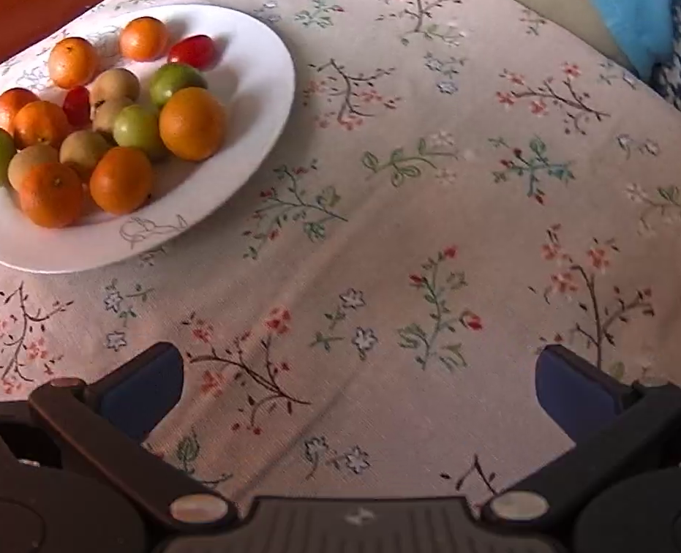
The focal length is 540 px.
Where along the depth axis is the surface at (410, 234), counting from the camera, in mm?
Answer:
228mm.
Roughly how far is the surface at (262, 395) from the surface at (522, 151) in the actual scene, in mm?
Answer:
159mm.
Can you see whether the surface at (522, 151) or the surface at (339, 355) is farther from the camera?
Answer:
The surface at (522, 151).
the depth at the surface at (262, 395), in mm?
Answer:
201mm.
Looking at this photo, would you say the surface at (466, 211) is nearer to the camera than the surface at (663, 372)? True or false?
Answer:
False.
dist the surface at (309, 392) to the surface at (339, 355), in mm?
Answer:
18mm.
